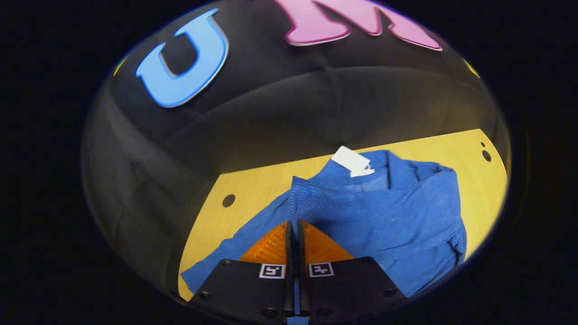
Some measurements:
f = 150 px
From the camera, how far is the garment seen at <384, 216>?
20.2 cm.
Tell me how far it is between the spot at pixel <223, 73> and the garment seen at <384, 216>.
44.0 cm.
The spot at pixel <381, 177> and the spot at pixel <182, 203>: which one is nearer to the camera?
The spot at pixel <381, 177>.
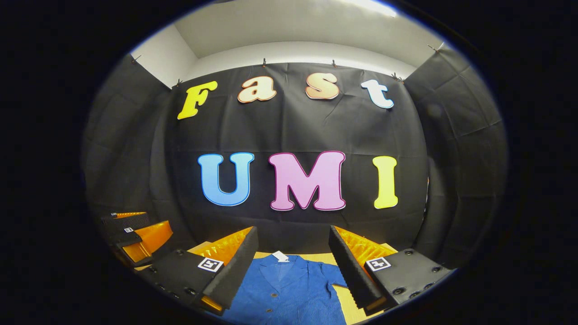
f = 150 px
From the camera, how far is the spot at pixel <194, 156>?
72.4 cm.
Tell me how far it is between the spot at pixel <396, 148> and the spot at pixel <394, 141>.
4.7 cm.
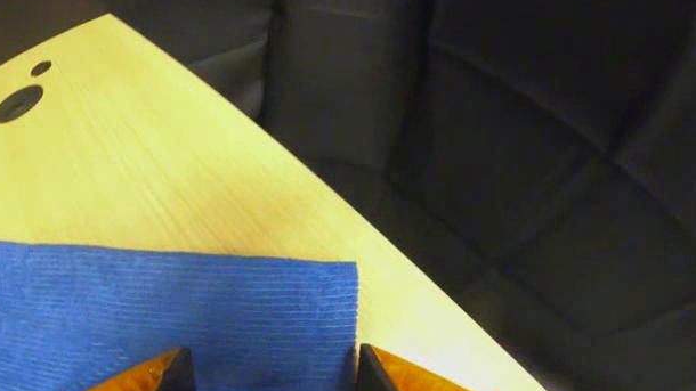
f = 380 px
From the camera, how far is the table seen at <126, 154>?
23.0 cm.
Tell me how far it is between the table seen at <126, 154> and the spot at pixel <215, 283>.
14.0 cm.
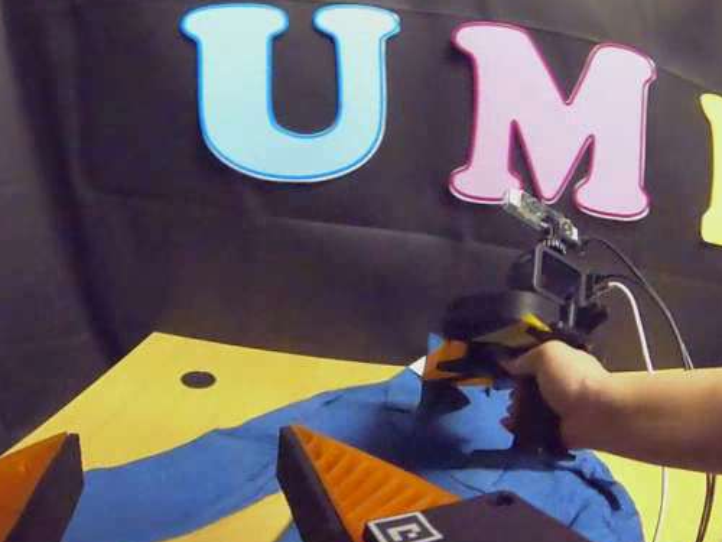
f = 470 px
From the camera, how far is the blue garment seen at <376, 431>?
62.1 cm.
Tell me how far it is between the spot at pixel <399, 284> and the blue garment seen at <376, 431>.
28.5 cm.
